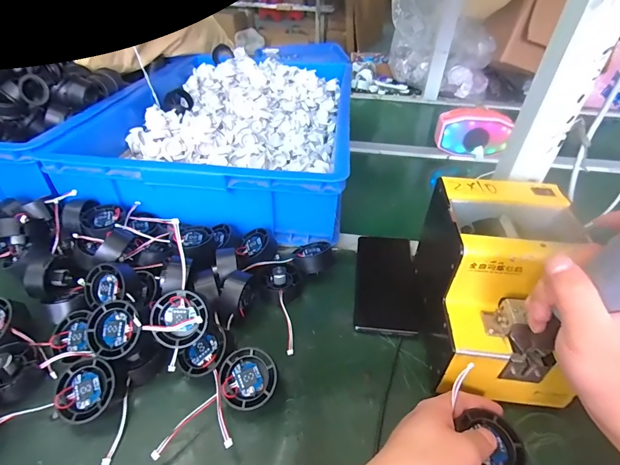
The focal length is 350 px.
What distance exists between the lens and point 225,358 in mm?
336

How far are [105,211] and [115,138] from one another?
20.6cm

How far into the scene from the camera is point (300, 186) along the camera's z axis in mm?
451

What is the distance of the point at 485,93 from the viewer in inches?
41.74

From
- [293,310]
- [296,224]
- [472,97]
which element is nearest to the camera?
[293,310]

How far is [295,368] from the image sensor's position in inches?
14.27

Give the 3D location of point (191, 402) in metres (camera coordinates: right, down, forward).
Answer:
(-0.115, 0.166, 0.344)

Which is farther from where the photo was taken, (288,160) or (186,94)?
(186,94)

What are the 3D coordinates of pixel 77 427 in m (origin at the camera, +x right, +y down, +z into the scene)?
(-0.204, 0.171, 0.310)

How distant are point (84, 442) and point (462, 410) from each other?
1.061 ft

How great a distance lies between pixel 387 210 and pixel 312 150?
0.905 meters

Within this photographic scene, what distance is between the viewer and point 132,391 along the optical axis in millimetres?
343

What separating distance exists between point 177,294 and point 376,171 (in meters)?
1.239

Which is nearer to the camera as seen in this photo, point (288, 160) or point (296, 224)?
point (296, 224)

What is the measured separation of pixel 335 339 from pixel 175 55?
0.843m

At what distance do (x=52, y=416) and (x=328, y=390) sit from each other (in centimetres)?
25.5

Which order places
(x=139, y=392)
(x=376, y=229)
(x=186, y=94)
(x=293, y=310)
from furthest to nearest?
(x=376, y=229)
(x=186, y=94)
(x=293, y=310)
(x=139, y=392)

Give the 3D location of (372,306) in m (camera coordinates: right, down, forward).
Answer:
(0.077, 0.091, 0.430)

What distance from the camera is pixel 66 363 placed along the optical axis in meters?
0.345

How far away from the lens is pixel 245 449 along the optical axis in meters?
0.304

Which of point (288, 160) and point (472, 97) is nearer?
point (288, 160)

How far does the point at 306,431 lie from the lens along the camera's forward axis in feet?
1.026

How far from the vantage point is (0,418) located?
0.304m
